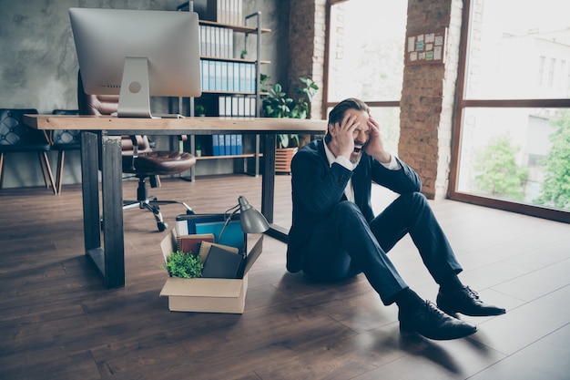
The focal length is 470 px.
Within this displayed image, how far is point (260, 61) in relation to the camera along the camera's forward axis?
5.45 metres

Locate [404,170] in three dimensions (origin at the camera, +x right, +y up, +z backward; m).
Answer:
(0.50, 0.08, -1.95)

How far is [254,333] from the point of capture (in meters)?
1.68

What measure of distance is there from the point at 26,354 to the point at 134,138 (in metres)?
2.07

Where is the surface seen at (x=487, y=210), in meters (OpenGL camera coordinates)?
(1.71, -0.18, -3.94)

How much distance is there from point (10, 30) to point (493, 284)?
15.0ft

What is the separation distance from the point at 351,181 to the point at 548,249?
5.31 ft

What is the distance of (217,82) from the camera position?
518 cm

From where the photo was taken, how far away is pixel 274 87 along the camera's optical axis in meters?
5.98

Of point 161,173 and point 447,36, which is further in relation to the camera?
point 447,36

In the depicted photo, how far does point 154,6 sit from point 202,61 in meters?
0.79

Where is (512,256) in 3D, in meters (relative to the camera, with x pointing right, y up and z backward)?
(1.31, -0.38, -2.68)

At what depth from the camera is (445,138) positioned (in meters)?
4.33

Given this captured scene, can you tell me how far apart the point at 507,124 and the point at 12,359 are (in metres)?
3.98

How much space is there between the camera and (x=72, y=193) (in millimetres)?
4285

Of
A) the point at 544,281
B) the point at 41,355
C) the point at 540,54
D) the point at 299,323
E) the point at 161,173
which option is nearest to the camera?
the point at 41,355

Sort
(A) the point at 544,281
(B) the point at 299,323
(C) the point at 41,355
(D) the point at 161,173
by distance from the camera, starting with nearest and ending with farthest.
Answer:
(C) the point at 41,355 < (B) the point at 299,323 < (A) the point at 544,281 < (D) the point at 161,173

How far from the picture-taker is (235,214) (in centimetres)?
215

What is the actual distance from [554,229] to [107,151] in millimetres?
3081

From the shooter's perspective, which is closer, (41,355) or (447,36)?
(41,355)

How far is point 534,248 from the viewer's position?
2861mm

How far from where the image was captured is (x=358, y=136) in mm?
1883

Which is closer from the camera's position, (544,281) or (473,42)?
(544,281)
